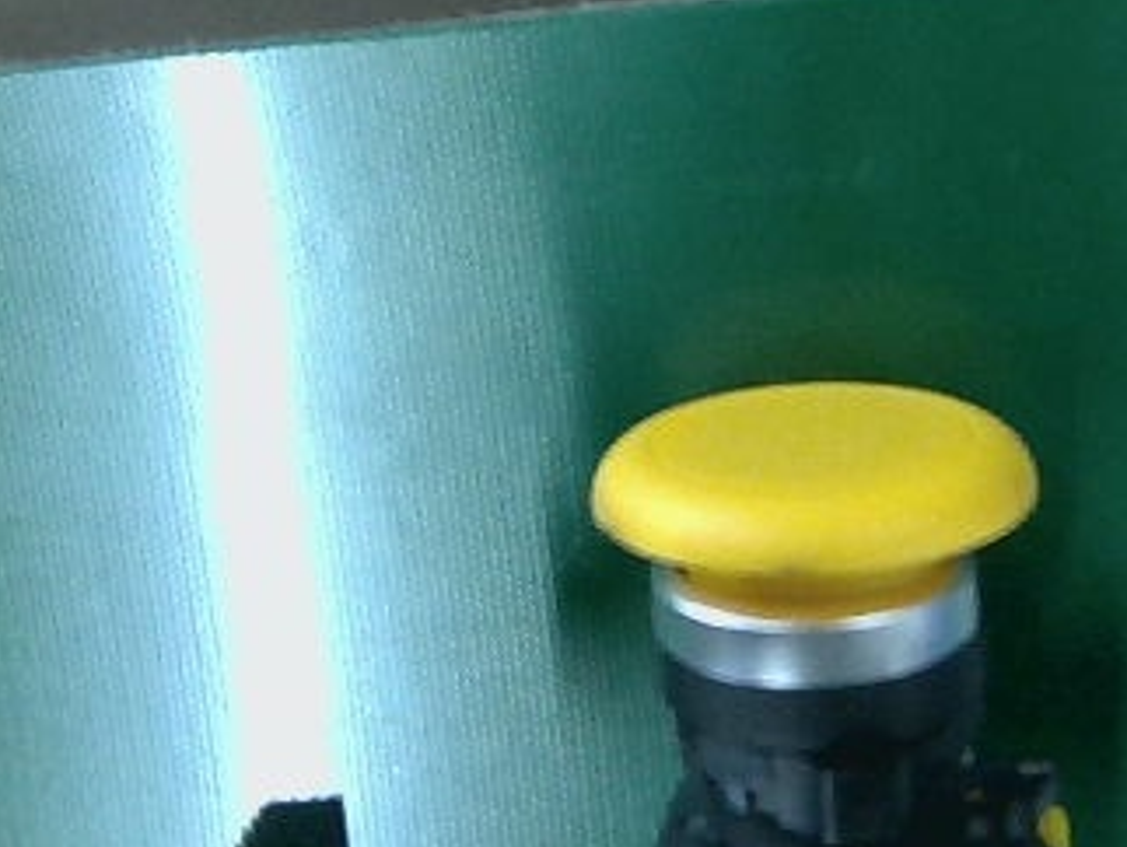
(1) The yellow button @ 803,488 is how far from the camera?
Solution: 0.145 m
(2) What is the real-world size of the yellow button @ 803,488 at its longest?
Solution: 0.041 m
